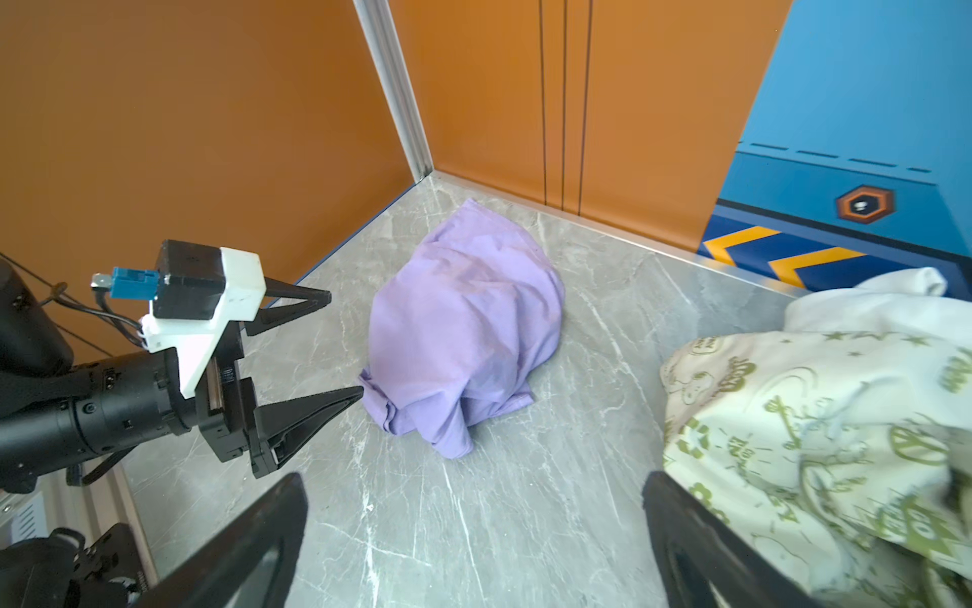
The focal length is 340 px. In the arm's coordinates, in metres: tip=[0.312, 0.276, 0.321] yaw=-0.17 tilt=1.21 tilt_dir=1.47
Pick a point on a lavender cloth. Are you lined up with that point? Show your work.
Lavender cloth: at (467, 309)
Where the gripper would land if it went straight down: (534, 582)
Offset right in the picture ≈ -0.049 m
Offset up in the picture ≈ 0.254 m
Picture right, in the arm's axes = (cos(yaw), sin(yaw)) = (cos(-0.17), sin(-0.17)) = (0.986, -0.169)
Picture up, in the arm's axes = (-sin(yaw), cos(yaw)) = (0.169, 0.986)
Move = offset right * picture right + offset up * picture up = -0.049 * (0.986, -0.169) + 0.254 * (0.169, 0.986) = (-0.005, 0.259) m
New position = tip + move = (0.312, 0.276) + (-0.005, 0.259) = (0.307, 0.535) m
Distance to move = sqrt((-0.005)^2 + 0.259^2) = 0.259 m
Lined up (within 0.02 m)? 0.259 >= 0.02, so no
